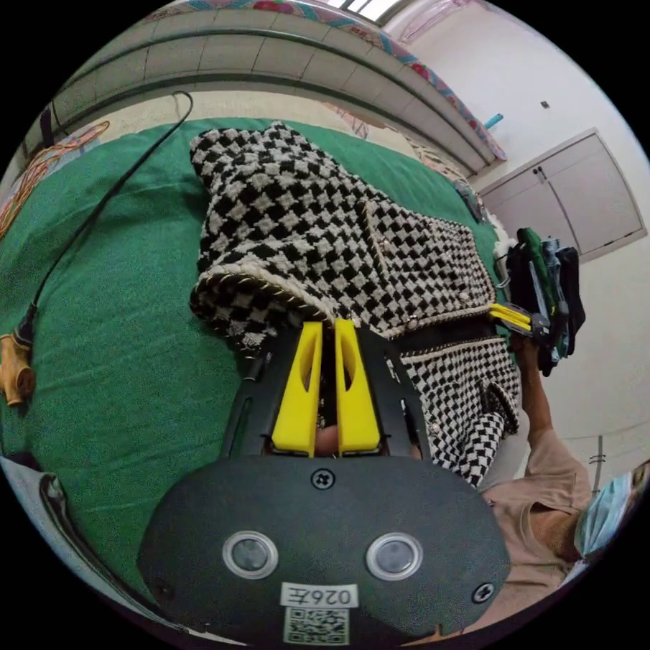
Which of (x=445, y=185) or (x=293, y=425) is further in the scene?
(x=445, y=185)

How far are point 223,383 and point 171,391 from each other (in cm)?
5.1

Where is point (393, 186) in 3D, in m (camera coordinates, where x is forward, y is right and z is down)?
(0.349, 0.140, -0.289)

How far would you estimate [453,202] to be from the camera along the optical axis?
50.5cm

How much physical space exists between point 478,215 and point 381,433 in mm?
962

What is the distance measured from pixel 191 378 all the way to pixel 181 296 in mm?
79

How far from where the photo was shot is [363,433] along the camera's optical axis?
66 millimetres

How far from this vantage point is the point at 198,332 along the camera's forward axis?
0.560 feet

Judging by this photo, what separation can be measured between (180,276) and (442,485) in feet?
0.790

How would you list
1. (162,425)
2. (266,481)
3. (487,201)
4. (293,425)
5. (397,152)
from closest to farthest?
1. (266,481)
2. (293,425)
3. (162,425)
4. (397,152)
5. (487,201)

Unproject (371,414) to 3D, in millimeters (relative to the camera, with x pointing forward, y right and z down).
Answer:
(73, 18, 35)

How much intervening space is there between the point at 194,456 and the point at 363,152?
21.99 inches

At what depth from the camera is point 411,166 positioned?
420 mm

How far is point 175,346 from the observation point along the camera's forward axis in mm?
159

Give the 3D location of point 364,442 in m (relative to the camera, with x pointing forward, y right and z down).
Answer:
(0.064, 0.014, 0.042)

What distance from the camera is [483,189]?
5.133 feet

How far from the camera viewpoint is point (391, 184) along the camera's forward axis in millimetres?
347

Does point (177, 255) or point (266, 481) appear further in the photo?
point (177, 255)

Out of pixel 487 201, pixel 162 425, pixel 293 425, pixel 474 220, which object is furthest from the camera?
pixel 487 201

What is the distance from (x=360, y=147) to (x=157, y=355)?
504 millimetres

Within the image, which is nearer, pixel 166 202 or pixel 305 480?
pixel 305 480

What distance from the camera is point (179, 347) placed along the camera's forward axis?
160 mm

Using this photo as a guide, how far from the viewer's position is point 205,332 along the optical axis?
173 millimetres
